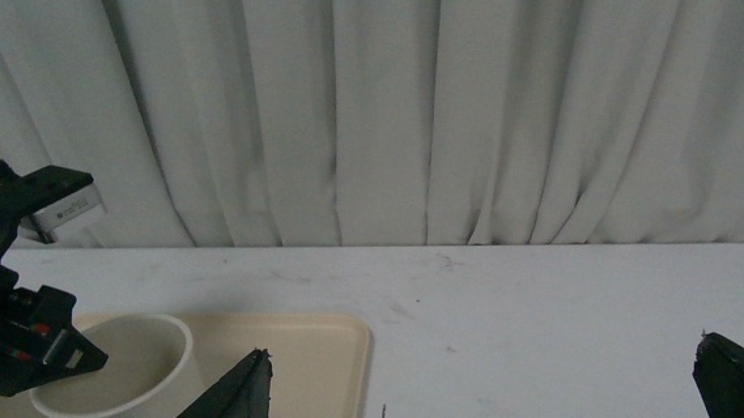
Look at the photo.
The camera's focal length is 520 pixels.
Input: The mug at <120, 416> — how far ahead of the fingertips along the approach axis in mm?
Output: 130 mm
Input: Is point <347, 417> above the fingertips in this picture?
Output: no
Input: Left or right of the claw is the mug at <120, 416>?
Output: left
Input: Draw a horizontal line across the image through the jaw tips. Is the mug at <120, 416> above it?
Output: no
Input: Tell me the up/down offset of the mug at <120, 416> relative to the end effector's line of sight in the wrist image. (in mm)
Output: 171 mm down
